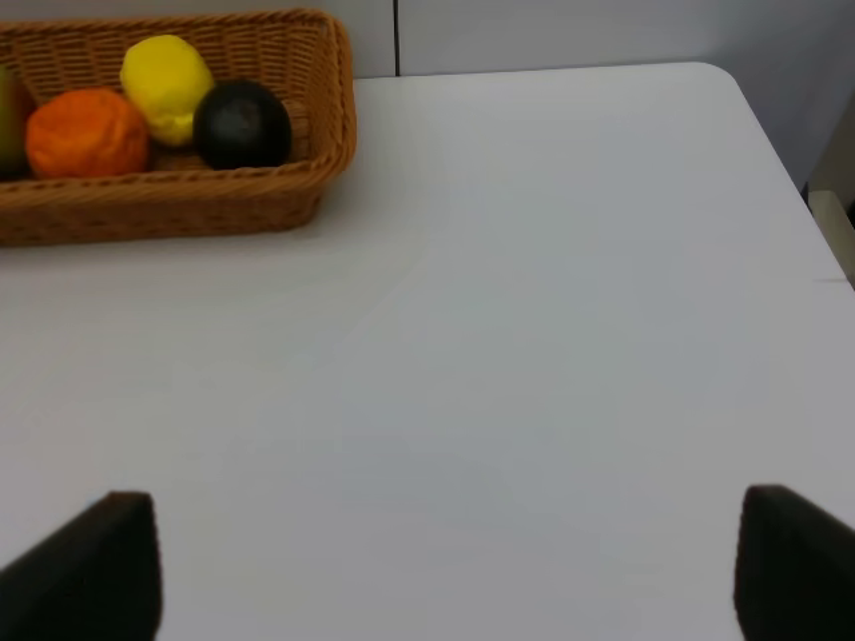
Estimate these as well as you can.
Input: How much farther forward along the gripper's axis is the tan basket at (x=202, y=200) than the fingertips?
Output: 382 mm.
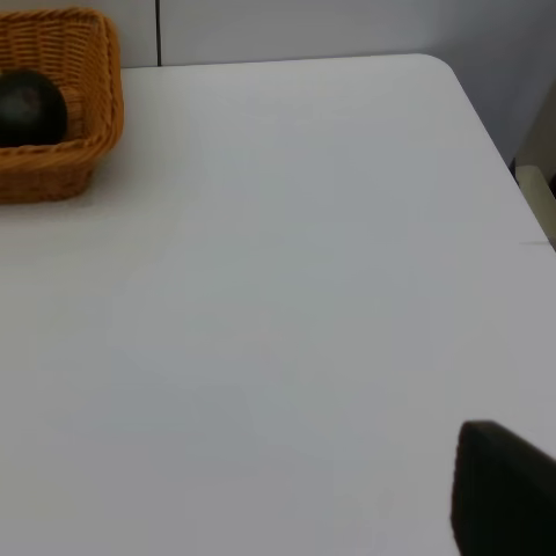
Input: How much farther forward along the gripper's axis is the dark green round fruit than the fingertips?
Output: 423 mm.
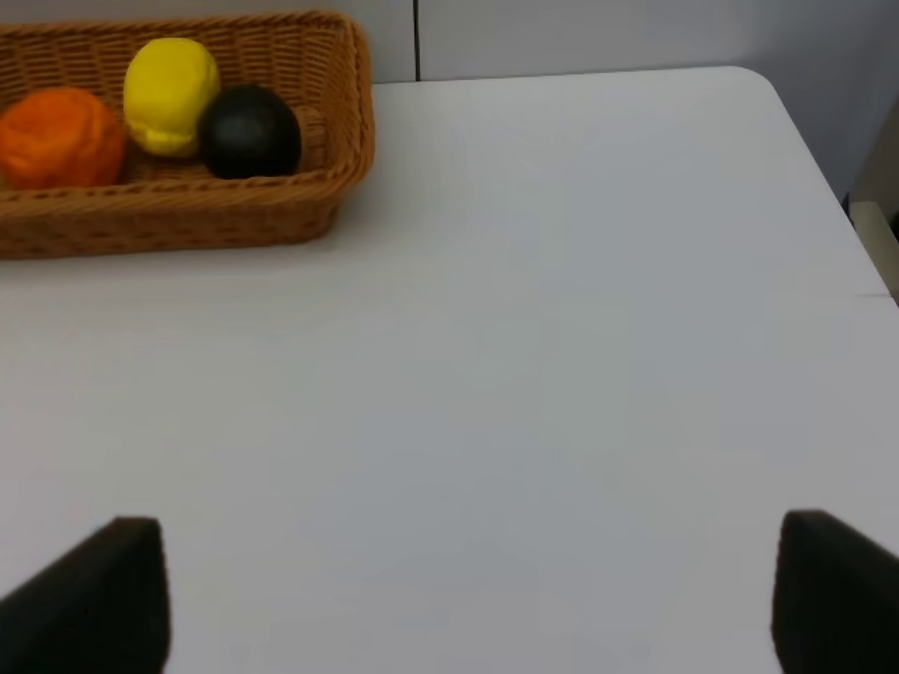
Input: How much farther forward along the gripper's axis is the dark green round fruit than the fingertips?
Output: 423 mm.
